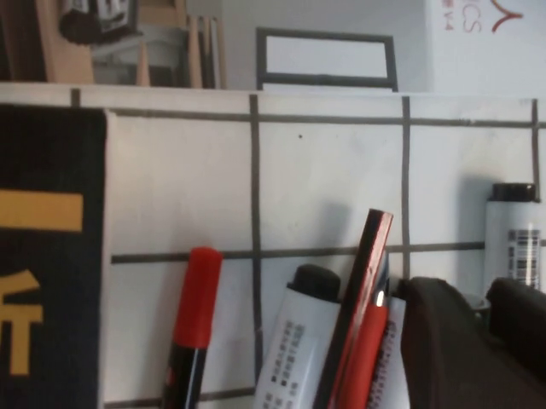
the red pen located at (x=363, y=342) observed depth:
14 centimetres
camera depth of the spot at (x=374, y=104):
15 centimetres
estimated depth of the spot at (x=279, y=114):
14 centimetres
the spot at (x=277, y=243) camera distance:
14 centimetres
the spot at (x=133, y=371) distance to camera:
13 centimetres
